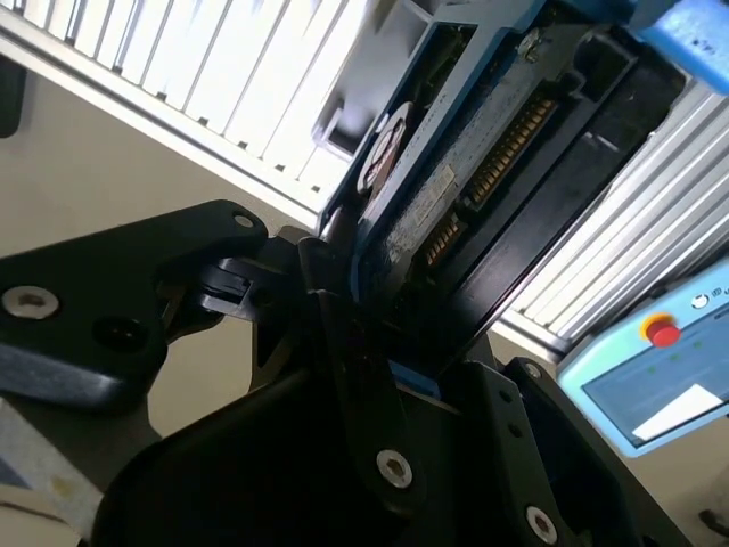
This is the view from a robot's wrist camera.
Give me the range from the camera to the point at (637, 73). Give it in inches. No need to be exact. 3 inches
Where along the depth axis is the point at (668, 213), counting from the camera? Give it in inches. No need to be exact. 18 inches
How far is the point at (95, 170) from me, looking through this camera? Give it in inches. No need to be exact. 51 inches
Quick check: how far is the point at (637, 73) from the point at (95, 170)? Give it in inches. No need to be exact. 59 inches
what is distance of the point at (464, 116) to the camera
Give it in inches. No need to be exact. 5 inches
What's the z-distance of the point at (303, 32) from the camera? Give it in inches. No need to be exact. 15 inches
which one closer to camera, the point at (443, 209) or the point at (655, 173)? The point at (443, 209)
